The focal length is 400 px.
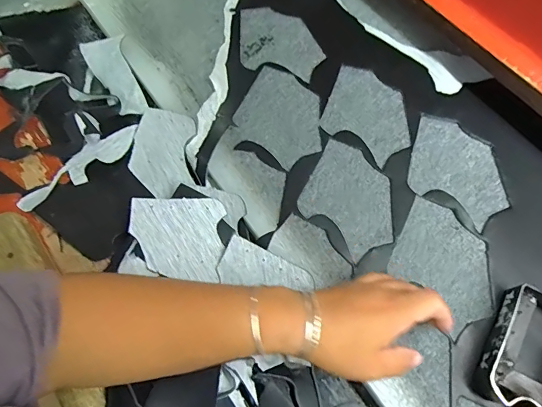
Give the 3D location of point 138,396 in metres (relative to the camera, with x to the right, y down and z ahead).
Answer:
(-0.112, 0.163, 0.336)

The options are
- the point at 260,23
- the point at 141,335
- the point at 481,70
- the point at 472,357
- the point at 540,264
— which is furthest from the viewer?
the point at 260,23

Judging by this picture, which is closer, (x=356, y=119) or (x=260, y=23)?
(x=356, y=119)

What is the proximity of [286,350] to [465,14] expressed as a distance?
40.0 cm

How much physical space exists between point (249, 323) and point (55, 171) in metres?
0.316

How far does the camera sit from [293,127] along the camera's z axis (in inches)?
18.73

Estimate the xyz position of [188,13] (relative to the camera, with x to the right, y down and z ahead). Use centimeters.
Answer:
(-11.2, -25.9, 54.2)

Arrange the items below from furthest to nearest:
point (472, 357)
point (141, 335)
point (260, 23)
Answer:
point (260, 23), point (472, 357), point (141, 335)

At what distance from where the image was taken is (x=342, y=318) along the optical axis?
305 mm

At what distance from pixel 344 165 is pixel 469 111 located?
6.59 inches

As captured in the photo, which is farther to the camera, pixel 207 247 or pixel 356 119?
pixel 356 119

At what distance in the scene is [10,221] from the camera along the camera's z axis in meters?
0.409

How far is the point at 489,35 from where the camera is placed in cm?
42.3

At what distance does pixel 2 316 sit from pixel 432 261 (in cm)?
37.4

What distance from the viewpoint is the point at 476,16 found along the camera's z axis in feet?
1.402

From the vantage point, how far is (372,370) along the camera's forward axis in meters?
0.307

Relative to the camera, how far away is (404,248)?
41.7 centimetres

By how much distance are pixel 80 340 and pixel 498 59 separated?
0.477 meters

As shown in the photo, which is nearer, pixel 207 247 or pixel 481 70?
pixel 207 247

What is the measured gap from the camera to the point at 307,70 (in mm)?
508

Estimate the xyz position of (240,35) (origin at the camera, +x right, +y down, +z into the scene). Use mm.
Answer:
(-41, -223, 529)

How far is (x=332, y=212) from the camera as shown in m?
0.437

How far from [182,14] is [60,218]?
0.315m
